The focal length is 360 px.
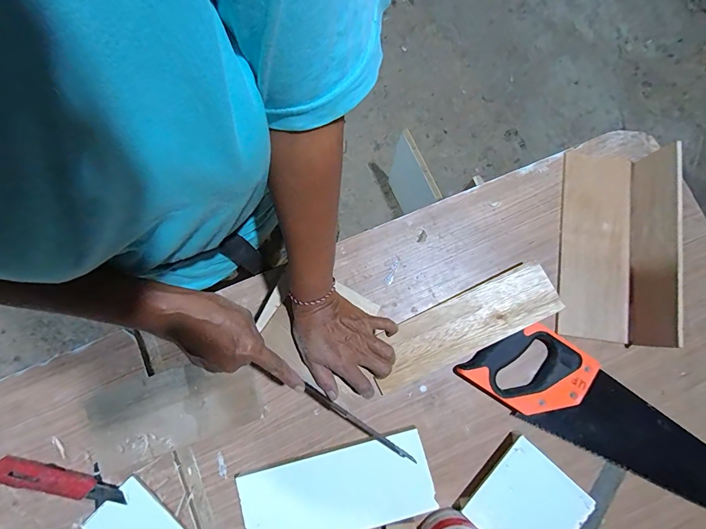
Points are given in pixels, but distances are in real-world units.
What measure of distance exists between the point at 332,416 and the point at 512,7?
69.55 inches

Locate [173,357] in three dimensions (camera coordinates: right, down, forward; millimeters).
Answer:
(-239, 124, 483)

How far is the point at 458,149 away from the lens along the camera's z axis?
134.2 centimetres

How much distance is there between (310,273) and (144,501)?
1.225 feet

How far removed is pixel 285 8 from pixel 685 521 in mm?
692

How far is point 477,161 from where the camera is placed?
1327 mm

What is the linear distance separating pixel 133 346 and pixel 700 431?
2.491ft

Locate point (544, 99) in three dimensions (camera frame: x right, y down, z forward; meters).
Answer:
(0.739, -0.635, 1.396)

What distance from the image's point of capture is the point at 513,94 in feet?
4.572

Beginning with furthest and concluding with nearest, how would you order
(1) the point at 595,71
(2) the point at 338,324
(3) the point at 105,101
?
1. (1) the point at 595,71
2. (2) the point at 338,324
3. (3) the point at 105,101

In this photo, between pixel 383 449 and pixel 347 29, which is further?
pixel 383 449

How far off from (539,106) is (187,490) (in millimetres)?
1589

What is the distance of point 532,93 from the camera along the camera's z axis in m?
1.399

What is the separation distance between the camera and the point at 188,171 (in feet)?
0.681

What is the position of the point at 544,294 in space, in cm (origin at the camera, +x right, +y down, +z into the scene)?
(24.8, 3.9, 47.0)

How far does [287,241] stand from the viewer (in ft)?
1.084

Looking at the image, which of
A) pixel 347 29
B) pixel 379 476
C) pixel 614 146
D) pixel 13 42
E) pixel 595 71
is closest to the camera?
pixel 13 42

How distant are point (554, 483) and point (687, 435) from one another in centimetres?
19.6

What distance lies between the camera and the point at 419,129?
1382 mm

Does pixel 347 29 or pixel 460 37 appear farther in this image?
pixel 460 37

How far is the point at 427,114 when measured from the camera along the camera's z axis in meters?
1.395

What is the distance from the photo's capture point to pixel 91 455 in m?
0.461

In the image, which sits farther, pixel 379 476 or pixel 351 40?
pixel 379 476
